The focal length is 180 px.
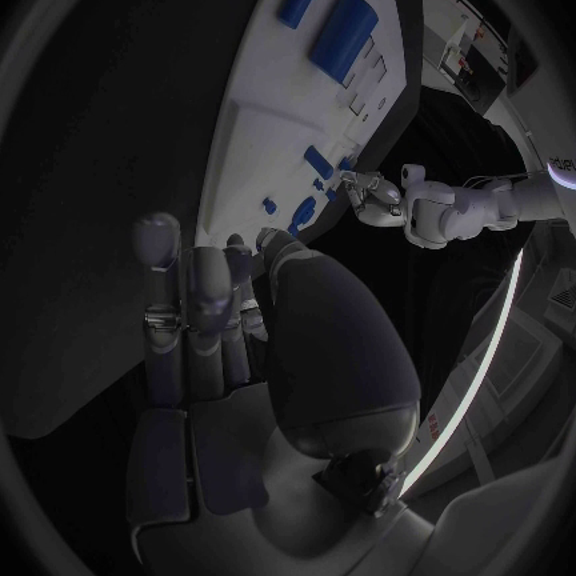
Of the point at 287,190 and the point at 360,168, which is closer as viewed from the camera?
the point at 287,190

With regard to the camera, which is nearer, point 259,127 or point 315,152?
point 259,127

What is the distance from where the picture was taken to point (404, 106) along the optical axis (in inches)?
12.67

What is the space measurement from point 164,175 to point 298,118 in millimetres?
135

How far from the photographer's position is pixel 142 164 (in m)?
0.084

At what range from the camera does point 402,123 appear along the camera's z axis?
42.1 cm

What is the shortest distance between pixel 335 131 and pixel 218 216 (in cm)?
19.5

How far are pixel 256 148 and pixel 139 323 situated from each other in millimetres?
237

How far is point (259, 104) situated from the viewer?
0.111 m

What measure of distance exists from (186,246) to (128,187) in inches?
3.83

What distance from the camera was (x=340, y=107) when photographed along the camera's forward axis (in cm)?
17.9

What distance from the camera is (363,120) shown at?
22.9 centimetres

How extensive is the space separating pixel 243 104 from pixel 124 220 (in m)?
0.114

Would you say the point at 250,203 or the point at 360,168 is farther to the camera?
the point at 360,168

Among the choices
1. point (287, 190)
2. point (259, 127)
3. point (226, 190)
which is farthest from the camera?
point (287, 190)

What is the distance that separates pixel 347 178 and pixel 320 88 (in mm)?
190

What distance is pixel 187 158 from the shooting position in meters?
0.110

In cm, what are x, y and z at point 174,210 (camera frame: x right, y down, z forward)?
(-10.3, -5.5, 13.5)

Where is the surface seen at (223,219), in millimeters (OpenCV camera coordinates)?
(-65, -55, 167)

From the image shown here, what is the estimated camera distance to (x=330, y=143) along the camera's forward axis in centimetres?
23.3

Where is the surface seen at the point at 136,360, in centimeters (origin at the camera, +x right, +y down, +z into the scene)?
(-27.7, 11.2, 25.0)

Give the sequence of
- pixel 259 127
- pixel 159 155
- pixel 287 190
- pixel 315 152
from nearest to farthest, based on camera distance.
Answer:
pixel 159 155 → pixel 259 127 → pixel 315 152 → pixel 287 190

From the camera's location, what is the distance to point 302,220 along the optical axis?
0.358 metres
